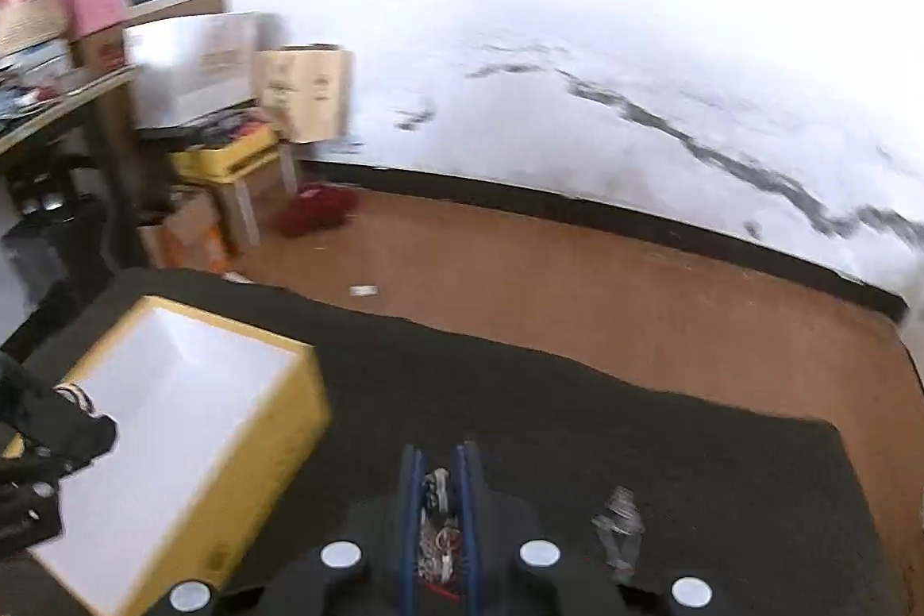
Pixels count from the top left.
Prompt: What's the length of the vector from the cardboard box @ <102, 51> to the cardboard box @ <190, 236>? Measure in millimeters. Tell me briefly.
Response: My estimate is 691 millimetres.

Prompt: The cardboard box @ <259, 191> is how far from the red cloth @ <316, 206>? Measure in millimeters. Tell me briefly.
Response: About 206 millimetres.

